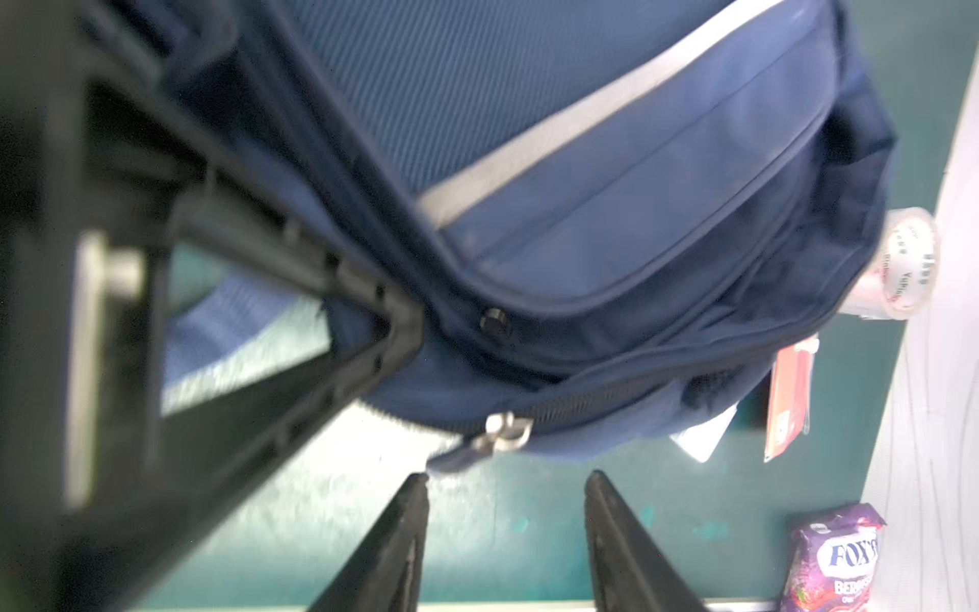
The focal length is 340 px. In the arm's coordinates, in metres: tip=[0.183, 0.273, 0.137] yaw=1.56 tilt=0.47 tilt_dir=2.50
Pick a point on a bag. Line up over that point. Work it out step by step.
Bag: pixel (610, 173)
Where the gripper would land: (440, 362)
Gap right in the image ≈ 0.049 m
Gap up in the image ≈ 0.089 m
Image right, in the arm's axes = (cos(yaw), sin(yaw)) = (cos(1.56), sin(1.56)) = (0.011, 1.000)
Image up, in the arm's axes = (-sin(yaw), cos(yaw)) = (-1.000, 0.011)
Move = gap right · image right + gap up · image up = 0.049 · (0.011, 1.000) + 0.089 · (-1.000, 0.011) = (-0.088, 0.050) m
New position = tip + move = (0.183, 0.273) + (-0.088, 0.050) = (0.095, 0.323) m
Distance to move = √((-0.088)² + 0.050²) = 0.101 m
Lined up before moving (within 0.02 m)? 0.101 ≥ 0.02, so no
